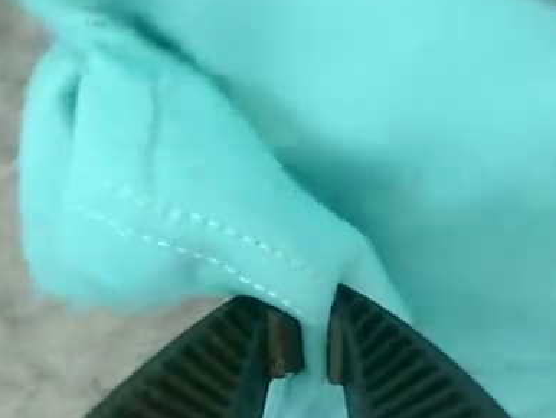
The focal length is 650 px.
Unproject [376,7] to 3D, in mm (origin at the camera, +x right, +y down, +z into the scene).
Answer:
(18, -38, 120)

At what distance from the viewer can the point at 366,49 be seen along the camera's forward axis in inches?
4.90

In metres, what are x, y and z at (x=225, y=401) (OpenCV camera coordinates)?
(-0.007, 0.028, 0.097)

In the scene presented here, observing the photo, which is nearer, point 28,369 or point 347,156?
point 347,156

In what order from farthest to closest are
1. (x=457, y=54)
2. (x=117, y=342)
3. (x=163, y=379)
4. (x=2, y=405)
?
(x=2, y=405)
(x=117, y=342)
(x=457, y=54)
(x=163, y=379)

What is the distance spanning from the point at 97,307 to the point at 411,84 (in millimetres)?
105

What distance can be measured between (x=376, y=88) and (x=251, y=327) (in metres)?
0.053

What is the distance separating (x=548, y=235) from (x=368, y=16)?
6.2 cm

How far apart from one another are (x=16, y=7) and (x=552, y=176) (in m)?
0.116

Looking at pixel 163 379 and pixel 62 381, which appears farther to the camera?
pixel 62 381

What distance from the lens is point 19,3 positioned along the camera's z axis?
0.139 metres

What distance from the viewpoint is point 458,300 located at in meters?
0.152

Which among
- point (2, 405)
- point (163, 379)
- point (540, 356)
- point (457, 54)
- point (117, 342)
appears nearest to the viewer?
point (163, 379)

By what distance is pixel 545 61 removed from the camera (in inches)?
4.65

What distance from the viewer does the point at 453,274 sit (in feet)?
0.487

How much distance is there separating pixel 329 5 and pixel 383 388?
7.0 centimetres

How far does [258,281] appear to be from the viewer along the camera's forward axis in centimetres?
12.2

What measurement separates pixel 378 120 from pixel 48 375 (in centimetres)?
12.7

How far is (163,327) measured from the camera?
0.180m

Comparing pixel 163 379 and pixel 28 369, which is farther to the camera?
pixel 28 369

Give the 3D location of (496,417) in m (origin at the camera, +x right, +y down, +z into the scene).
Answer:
(0.030, 0.029, 0.089)

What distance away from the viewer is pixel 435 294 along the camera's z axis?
0.152 meters

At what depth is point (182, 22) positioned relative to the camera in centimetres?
12.9
